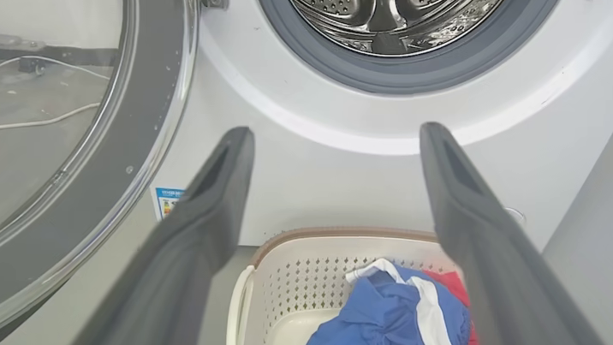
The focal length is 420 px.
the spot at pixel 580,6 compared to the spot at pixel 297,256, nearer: The spot at pixel 580,6
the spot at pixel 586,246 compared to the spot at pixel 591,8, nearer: The spot at pixel 591,8
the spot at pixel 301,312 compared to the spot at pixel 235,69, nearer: The spot at pixel 235,69
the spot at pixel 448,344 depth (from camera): 44cm
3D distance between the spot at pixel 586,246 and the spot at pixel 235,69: 69cm
